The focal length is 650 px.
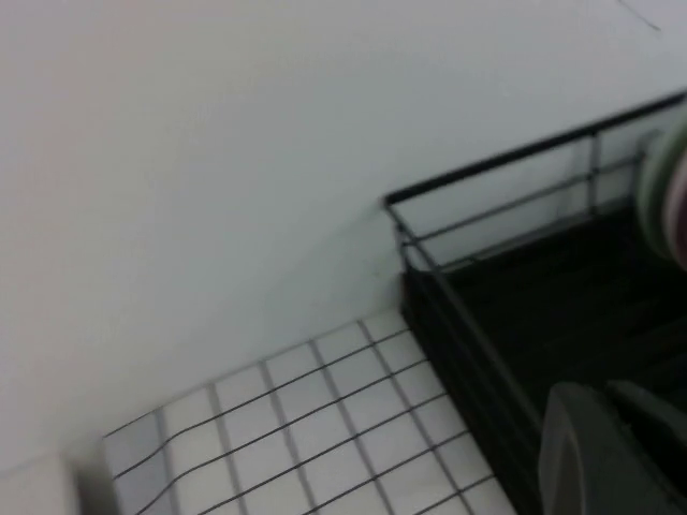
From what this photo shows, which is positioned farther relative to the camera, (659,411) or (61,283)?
(61,283)

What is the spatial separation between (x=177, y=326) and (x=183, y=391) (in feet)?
0.260

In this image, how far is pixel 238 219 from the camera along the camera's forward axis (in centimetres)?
50.6

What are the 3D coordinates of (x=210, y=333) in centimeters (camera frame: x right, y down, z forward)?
(-11.8, 6.1, 57.2)

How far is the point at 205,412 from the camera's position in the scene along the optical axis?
608mm

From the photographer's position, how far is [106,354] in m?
0.541

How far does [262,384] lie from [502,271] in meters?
0.272

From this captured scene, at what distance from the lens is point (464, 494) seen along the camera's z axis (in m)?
0.507

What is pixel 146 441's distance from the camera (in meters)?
0.595

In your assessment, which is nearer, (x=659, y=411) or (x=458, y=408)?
(x=659, y=411)

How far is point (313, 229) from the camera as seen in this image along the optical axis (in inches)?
21.30

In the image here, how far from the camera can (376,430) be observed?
56.6 centimetres

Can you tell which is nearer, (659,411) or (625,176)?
(659,411)

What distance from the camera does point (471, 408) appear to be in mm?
547

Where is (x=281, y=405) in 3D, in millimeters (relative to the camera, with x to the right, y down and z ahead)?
(-59, 131, 604)

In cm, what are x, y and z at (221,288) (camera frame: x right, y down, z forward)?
(-10.3, 2.0, 54.3)

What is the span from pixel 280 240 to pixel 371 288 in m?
0.119

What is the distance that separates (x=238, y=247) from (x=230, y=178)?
65mm

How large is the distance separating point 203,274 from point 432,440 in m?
0.234

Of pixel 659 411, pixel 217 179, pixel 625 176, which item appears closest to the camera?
pixel 659 411

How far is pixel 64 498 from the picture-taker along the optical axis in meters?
0.568

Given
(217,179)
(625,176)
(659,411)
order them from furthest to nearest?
(625,176), (217,179), (659,411)

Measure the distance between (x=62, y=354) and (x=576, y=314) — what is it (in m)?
0.454
